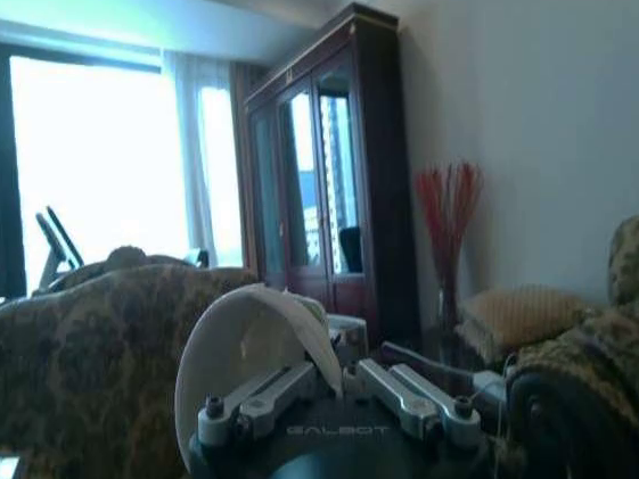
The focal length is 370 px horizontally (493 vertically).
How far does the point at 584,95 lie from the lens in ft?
6.025

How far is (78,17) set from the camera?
292.0cm

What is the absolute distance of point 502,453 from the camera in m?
1.262

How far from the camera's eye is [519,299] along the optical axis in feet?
5.697

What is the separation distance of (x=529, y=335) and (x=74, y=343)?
170.5 cm

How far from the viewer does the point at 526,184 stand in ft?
6.763

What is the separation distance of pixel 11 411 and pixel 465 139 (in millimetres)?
2377

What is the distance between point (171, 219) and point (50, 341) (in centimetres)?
264.4

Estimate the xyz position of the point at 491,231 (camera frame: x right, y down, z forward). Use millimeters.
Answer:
(1019, -36, 2229)

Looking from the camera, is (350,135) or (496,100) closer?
(496,100)

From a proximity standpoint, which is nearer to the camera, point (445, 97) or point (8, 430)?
point (8, 430)

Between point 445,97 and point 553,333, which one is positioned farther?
point 445,97

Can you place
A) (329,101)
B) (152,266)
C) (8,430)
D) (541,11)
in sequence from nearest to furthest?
1. (8,430)
2. (152,266)
3. (541,11)
4. (329,101)

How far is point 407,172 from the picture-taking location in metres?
2.648

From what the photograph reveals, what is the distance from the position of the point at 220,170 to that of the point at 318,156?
150.6 cm

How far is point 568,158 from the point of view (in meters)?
1.904

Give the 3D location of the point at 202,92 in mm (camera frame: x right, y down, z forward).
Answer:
(-1220, -1144, 3785)

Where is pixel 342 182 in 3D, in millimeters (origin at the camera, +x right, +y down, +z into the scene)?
(159, -304, 2640)

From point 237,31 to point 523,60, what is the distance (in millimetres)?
2437

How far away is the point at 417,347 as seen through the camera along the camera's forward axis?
6.634 feet

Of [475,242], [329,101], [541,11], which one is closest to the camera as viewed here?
[541,11]

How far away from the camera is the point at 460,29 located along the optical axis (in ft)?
7.578

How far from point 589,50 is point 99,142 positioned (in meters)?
3.647
